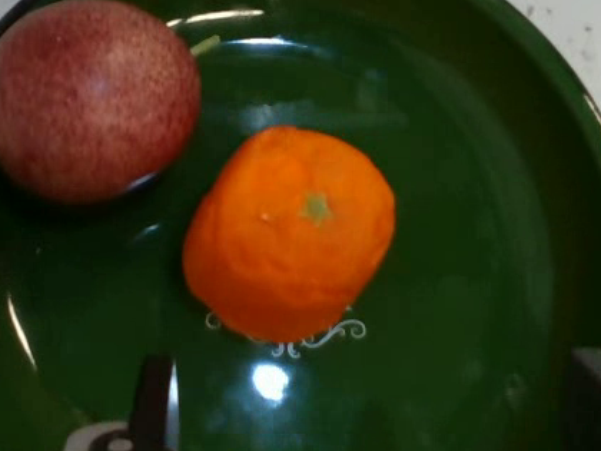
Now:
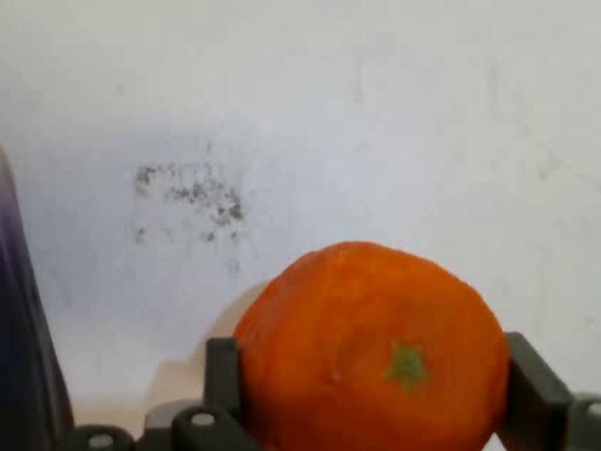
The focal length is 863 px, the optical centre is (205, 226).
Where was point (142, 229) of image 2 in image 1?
out of view
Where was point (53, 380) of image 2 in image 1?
out of view
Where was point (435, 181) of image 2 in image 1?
out of view
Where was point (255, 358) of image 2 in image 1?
moved
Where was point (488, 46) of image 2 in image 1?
out of view
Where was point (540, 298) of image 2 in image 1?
out of view
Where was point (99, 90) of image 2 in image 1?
out of view
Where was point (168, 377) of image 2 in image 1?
out of view
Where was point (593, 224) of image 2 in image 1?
out of view
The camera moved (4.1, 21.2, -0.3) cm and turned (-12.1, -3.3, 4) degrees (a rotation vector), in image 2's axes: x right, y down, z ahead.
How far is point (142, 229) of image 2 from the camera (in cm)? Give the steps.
Same point in image 1: out of view, so can't triangulate
Depth by eye ≈ 26.9 cm
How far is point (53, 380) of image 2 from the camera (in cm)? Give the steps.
Same point in image 1: out of view, so can't triangulate
Depth by eye ≈ 23.9 cm
